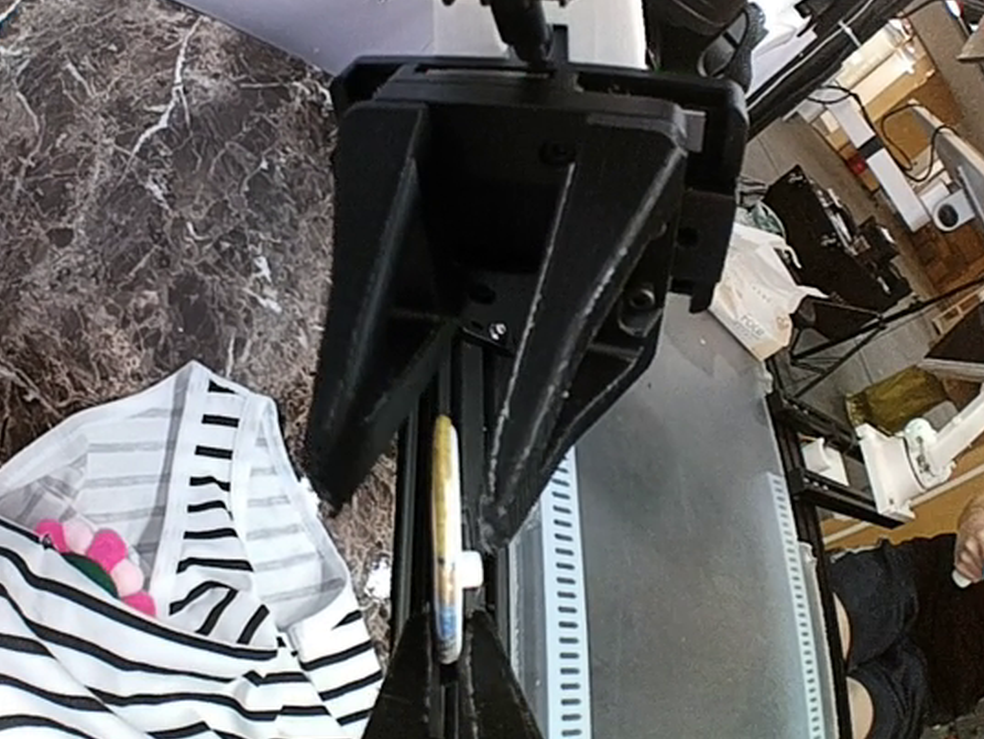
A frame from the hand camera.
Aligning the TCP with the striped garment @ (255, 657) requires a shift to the left.
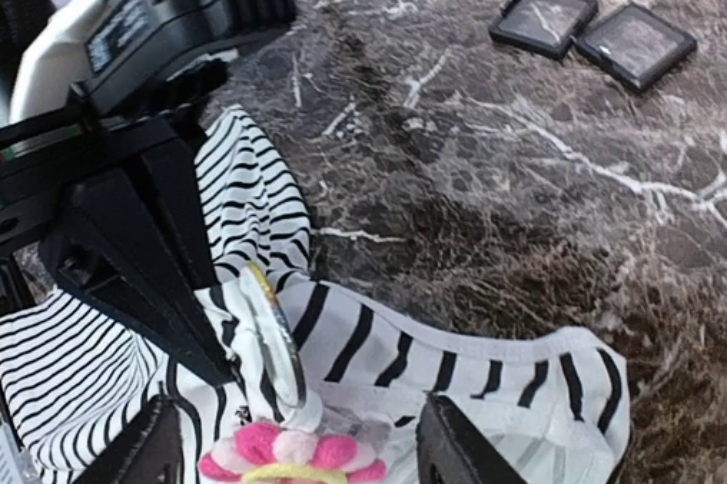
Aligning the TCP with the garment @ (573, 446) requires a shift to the right.
